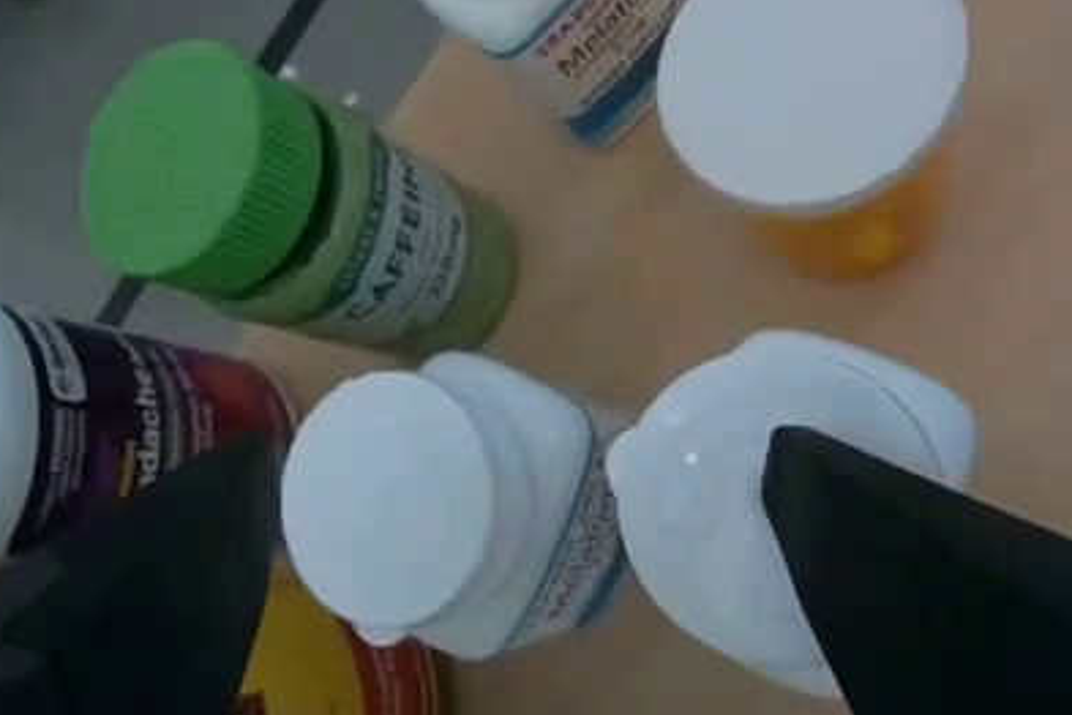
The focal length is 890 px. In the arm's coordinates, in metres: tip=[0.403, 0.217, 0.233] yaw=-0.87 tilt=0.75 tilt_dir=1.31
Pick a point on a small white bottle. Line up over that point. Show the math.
Small white bottle: at (448, 503)
Where the gripper would land: (627, 488)
Offset right in the image ≈ -0.017 m
Offset up in the image ≈ -0.003 m
Image right, in the arm's axes = (cos(yaw), sin(yaw)) = (cos(-0.87), sin(-0.87)) = (0.645, -0.764)
Image up, in the arm's axes = (-sin(yaw), cos(yaw)) = (0.764, 0.645)
Move = offset right × image right + offset up × image up = -0.017 × (0.645, -0.764) + (-0.003) × (0.764, 0.645) = (-0.013, 0.011) m
Goal = tip + move = (0.403, 0.217) + (-0.013, 0.011) = (0.390, 0.228) m
Distance to move = √((-0.013)² + 0.011²) = 0.017 m
Already lined up (within 0.02 m)? 0.017 < 0.02, so yes
